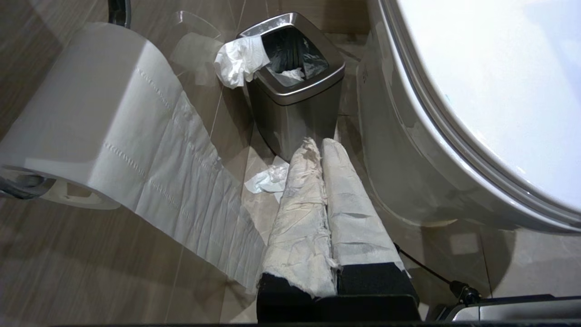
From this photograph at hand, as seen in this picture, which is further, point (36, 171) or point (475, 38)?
point (475, 38)

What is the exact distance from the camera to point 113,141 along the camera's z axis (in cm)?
16.0

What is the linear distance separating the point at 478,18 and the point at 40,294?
1.869ft

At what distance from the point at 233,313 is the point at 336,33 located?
0.96 metres

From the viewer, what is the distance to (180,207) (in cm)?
24.0

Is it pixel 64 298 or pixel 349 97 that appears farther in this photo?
pixel 349 97

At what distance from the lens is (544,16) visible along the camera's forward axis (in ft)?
1.30

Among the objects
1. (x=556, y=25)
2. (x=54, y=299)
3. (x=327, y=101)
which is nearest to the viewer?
(x=54, y=299)

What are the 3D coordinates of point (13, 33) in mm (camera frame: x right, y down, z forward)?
(-183, -89, 191)

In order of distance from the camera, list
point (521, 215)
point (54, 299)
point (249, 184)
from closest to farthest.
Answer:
1. point (54, 299)
2. point (521, 215)
3. point (249, 184)

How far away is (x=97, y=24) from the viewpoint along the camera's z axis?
0.584ft

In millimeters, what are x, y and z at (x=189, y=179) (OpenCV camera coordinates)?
(-89, 9, 253)

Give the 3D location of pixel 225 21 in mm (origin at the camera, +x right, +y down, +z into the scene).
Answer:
(-137, -305, 603)

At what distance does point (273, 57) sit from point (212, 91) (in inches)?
9.70

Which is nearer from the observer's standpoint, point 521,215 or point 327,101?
point 521,215

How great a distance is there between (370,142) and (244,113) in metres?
0.34

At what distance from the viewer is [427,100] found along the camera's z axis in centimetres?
37.2

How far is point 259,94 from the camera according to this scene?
0.62 meters

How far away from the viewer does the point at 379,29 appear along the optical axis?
0.49 metres

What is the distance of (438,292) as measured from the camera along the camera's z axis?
0.65 metres

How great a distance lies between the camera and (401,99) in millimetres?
430

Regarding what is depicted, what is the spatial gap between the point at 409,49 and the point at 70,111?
396mm

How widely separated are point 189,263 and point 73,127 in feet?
1.25
